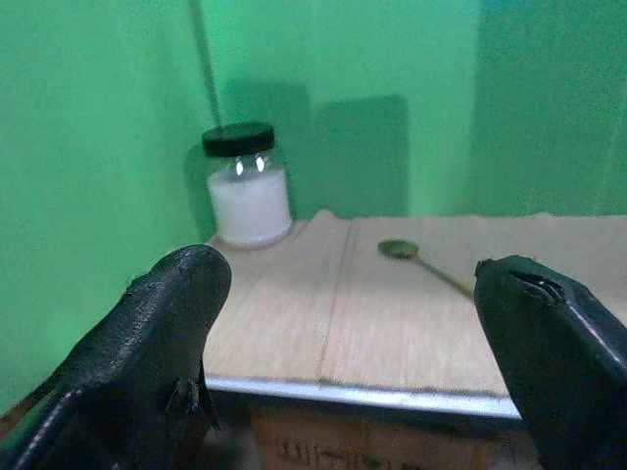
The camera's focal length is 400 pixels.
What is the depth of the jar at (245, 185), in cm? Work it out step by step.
Actual size ≈ 10.2 cm
Edges: (209, 191), (284, 180)
Size in pixels = sqrt((284 - 209)^2 + (191 - 180)^2) = 76 px
Distance from the camera = focal length * actual size / size in pixels = 400 * 10.2 / 76 = 53.7 cm
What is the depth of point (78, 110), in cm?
37.9
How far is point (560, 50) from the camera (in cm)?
45.7
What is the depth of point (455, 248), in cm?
49.7
